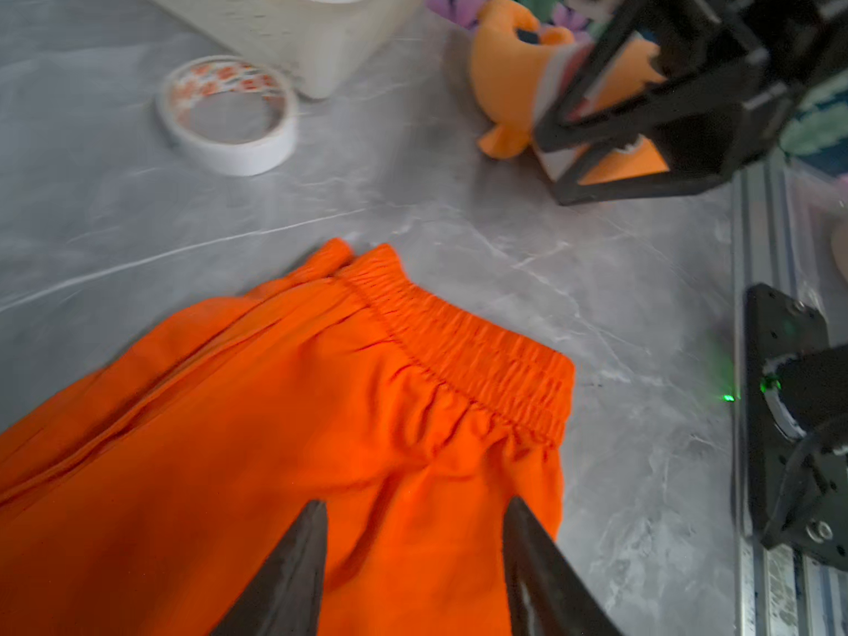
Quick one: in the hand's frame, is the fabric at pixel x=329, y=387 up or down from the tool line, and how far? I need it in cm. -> down 4.4
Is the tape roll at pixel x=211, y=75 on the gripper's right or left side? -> left
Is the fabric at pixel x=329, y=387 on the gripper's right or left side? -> left
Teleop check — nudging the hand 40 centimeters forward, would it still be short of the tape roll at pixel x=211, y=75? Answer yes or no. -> No.
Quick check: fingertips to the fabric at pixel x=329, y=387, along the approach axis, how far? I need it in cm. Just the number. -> 10.7
